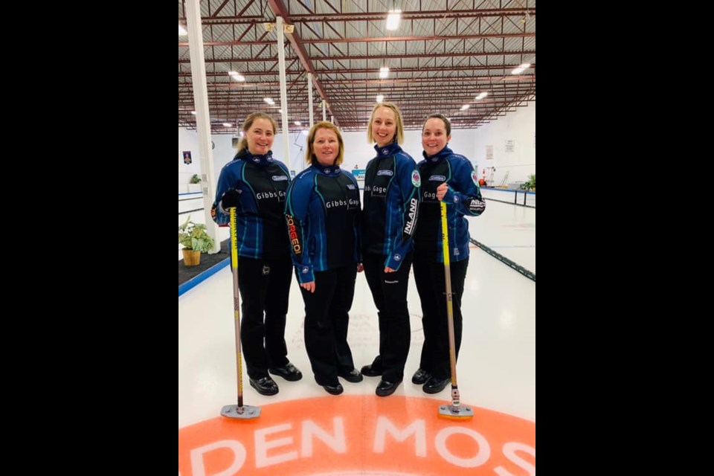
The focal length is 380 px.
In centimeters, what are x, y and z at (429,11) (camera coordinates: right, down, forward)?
(208, -651, 1087)

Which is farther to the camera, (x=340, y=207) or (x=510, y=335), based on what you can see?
(x=510, y=335)

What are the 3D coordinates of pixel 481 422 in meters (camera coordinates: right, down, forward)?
(0.71, 1.05, 2.15)

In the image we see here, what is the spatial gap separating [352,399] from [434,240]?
3.70 ft

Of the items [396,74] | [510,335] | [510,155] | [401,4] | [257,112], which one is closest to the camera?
[257,112]

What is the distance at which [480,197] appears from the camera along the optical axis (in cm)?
229

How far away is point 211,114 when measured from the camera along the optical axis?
26.9 meters

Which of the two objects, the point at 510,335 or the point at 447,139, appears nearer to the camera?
the point at 447,139

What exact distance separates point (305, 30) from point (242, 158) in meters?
13.6

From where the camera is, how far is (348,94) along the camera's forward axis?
851 inches

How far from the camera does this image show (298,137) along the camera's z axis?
30.6 m

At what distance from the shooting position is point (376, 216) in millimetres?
2305

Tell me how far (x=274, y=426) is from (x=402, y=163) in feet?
5.48

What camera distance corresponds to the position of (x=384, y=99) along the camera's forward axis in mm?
23312

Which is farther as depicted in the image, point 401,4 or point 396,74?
point 396,74

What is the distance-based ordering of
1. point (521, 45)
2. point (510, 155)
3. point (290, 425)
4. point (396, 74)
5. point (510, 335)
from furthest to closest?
point (510, 155), point (396, 74), point (521, 45), point (510, 335), point (290, 425)

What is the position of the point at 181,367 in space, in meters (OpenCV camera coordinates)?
(-1.32, 0.98, 2.84)

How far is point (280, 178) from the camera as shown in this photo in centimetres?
245

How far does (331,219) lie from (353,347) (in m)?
1.36

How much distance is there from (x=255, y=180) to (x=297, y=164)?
2772 centimetres

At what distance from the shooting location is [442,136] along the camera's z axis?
7.59 ft

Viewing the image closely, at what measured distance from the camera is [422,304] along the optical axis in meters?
2.51

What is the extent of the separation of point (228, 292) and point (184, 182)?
78.1ft
